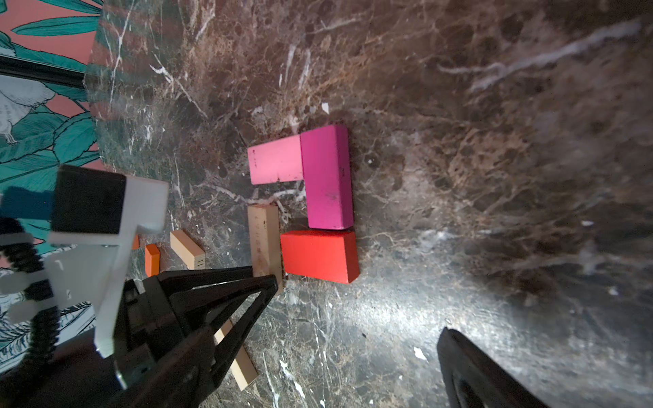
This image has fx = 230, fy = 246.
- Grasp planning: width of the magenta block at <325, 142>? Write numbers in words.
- Thirty-one millimetres.
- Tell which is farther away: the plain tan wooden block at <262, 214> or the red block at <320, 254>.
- The plain tan wooden block.
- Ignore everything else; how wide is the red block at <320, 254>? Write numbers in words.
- Thirty-two millimetres.
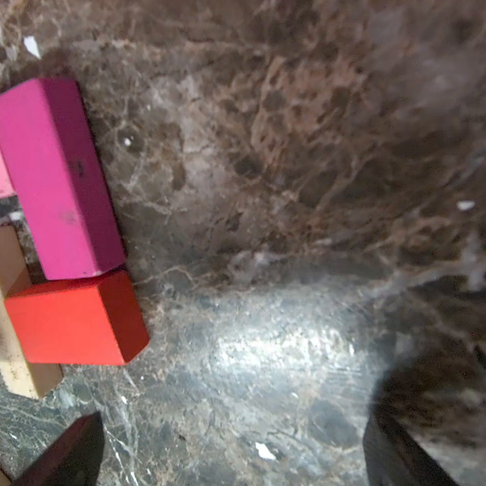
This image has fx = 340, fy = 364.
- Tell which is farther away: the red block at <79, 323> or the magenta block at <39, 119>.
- The red block.
